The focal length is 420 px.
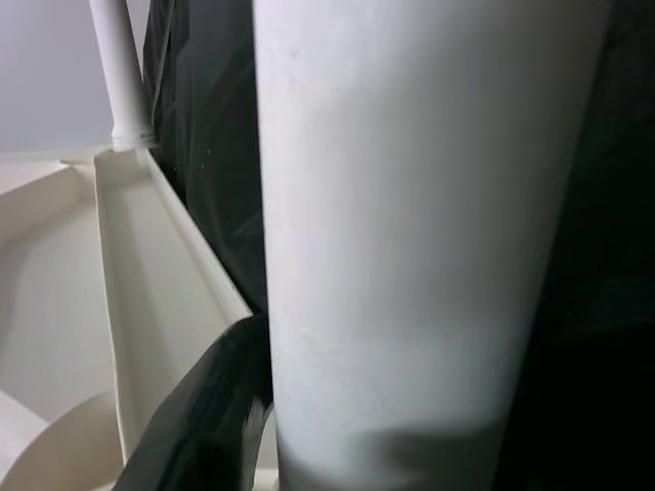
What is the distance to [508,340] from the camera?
62 mm

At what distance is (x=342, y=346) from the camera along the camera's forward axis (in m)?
0.060

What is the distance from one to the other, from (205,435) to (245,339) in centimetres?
1.9

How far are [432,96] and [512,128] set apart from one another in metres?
0.011

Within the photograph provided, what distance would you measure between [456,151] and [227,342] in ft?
0.170

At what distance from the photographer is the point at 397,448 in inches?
2.55

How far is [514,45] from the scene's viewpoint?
4.9cm

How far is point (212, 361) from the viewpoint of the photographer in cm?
7.3

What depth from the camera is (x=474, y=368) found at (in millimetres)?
61

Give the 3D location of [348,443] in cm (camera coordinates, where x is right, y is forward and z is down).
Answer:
(0.3, 6.6, 3.2)

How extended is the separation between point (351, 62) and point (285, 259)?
1.16 inches

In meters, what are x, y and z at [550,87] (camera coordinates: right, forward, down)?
(0.028, 0.053, -0.020)

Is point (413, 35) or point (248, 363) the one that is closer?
point (413, 35)

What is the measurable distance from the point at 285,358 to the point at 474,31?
5.4 centimetres

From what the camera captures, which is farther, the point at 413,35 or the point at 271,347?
the point at 271,347

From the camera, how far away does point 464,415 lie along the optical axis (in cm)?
6.3

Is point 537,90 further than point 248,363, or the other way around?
point 248,363

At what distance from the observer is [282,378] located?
2.79 inches

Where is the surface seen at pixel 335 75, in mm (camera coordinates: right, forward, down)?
(1, 53, -22)

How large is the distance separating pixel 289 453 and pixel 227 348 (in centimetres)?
2.1

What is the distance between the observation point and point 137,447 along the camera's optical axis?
6.2 centimetres
